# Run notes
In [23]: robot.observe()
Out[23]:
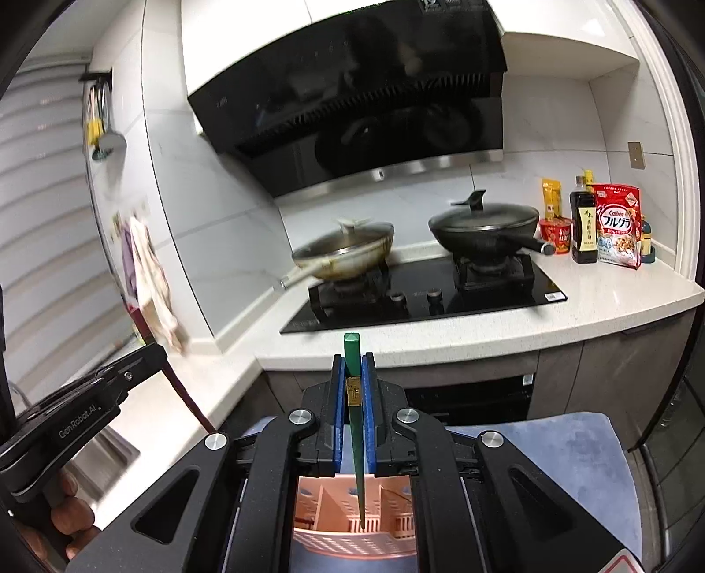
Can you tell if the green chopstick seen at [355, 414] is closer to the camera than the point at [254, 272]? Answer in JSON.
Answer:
{"answer": true}
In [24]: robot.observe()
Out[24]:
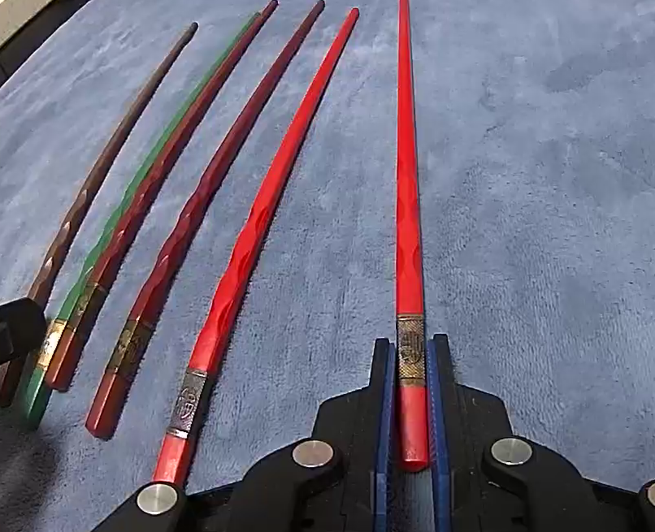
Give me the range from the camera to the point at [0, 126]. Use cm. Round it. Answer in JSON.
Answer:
{"answer_cm": 31}
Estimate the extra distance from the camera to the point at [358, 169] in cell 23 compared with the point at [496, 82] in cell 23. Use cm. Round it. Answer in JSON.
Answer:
{"answer_cm": 39}
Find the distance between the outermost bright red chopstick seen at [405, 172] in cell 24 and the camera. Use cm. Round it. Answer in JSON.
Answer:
{"answer_cm": 16}
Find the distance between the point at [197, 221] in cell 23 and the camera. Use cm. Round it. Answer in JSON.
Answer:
{"answer_cm": 68}
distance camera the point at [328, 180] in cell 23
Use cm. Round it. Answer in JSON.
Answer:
{"answer_cm": 94}
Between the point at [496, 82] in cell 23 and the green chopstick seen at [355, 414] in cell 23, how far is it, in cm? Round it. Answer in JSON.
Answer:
{"answer_cm": 86}
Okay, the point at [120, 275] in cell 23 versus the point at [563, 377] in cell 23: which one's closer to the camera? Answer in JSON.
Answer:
{"answer": "point at [563, 377] in cell 23"}
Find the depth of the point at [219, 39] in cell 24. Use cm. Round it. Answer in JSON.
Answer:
{"answer_cm": 27}
